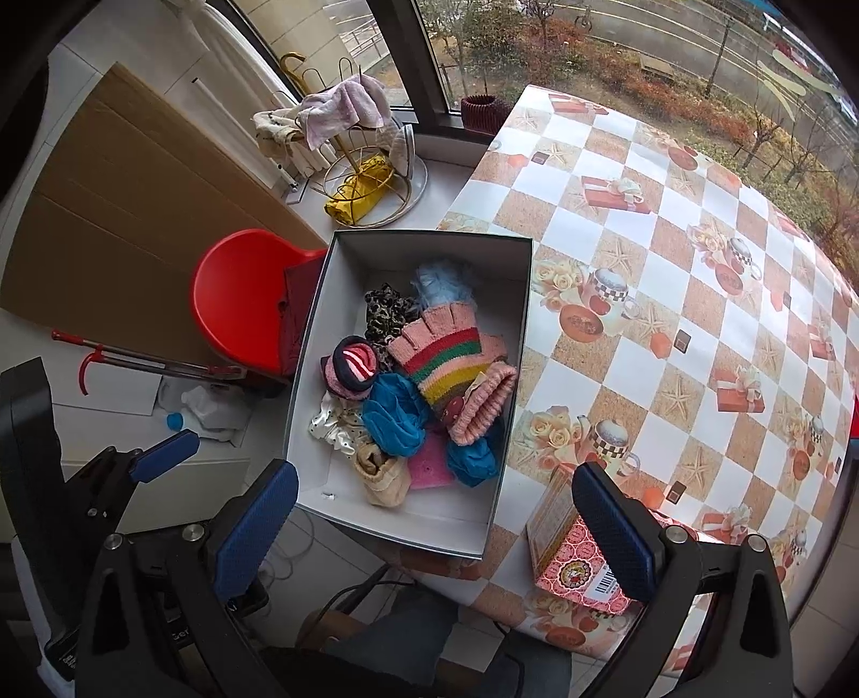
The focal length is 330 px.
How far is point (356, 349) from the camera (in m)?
0.314
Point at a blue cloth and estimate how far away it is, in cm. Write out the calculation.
Position in the image: (395, 413)
Edges: (367, 398), (425, 431)
Size in pixels = sqrt((425 - 367)^2 + (431 - 398)^2) = 67 px
Actual size ≈ 6.3 cm
Depth = focal length * actual size / size in pixels = 330 * 6.3 / 67 = 31.0 cm
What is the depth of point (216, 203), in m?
0.618
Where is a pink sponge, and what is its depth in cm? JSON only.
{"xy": [428, 466], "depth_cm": 33.5}
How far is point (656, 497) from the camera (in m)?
0.291
